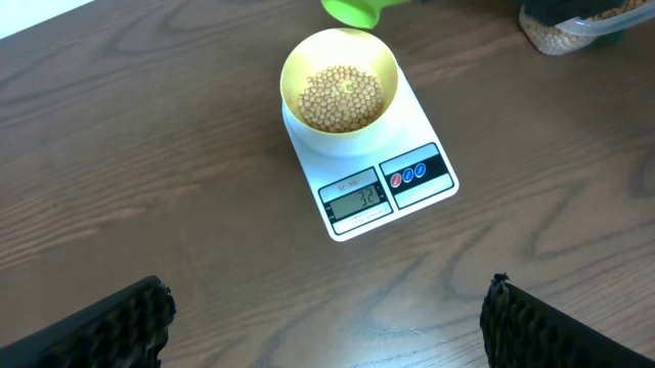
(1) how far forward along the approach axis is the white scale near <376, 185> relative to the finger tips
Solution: 10 inches
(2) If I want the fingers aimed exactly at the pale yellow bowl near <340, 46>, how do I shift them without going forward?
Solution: right by 0 inches and up by 2 inches
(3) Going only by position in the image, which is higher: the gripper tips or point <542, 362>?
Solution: the gripper tips
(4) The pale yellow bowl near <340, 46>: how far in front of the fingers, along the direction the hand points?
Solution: 12 inches
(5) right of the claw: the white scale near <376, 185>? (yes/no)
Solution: yes
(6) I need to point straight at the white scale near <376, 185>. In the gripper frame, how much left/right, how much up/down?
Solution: right by 2 inches and down by 4 inches
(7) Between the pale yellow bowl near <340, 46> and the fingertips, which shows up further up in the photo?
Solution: the pale yellow bowl near <340, 46>
